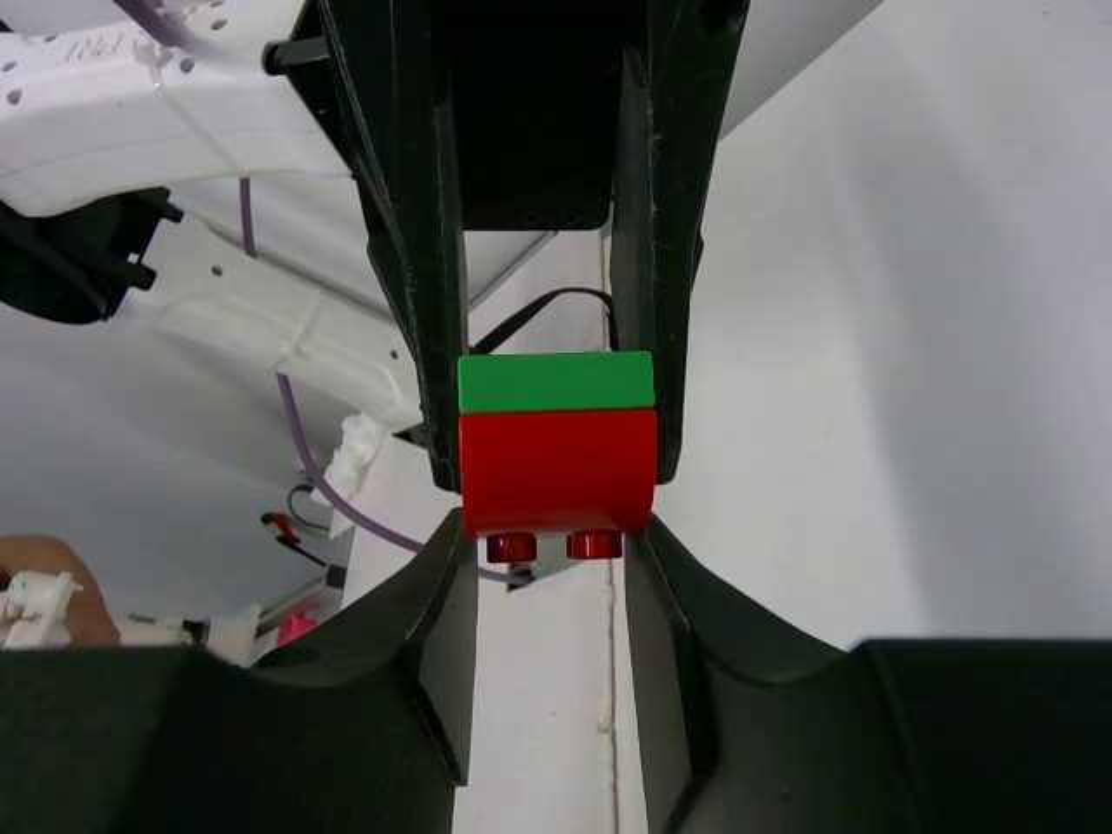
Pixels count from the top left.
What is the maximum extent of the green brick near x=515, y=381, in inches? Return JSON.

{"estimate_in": 1.2}

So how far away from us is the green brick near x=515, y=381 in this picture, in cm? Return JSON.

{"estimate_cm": 11.0}

